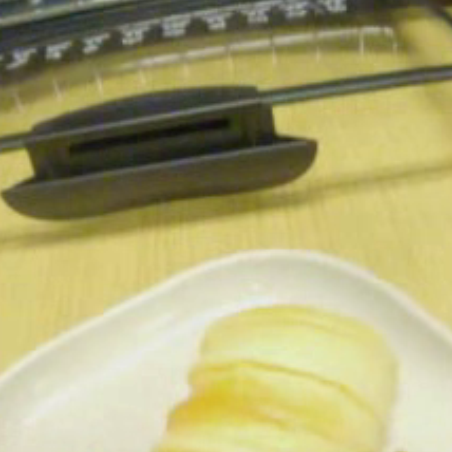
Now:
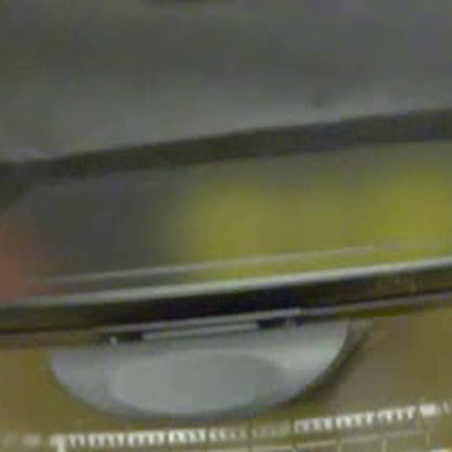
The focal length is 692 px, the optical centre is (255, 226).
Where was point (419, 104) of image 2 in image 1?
out of view
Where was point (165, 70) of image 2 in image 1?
out of view
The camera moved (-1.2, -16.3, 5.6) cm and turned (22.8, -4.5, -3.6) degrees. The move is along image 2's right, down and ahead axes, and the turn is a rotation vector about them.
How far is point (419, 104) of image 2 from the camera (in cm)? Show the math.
Match in image 1: out of view, so can't triangulate
Depth by eye ≈ 68.3 cm
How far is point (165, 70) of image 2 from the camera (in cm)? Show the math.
Match in image 1: out of view, so can't triangulate
Depth by eye ≈ 68.3 cm
